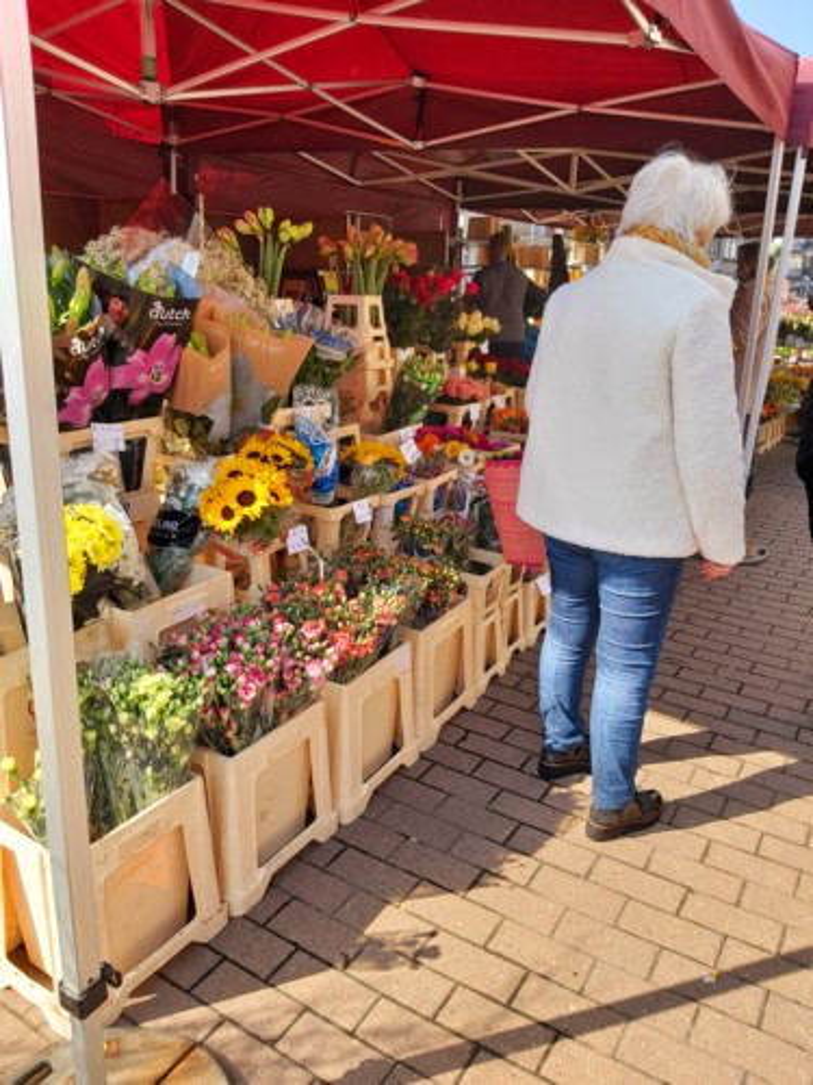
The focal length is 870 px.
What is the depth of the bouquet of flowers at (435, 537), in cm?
346.1
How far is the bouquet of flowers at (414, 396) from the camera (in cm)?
387.1
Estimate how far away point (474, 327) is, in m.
4.871
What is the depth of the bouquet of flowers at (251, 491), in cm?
253.3
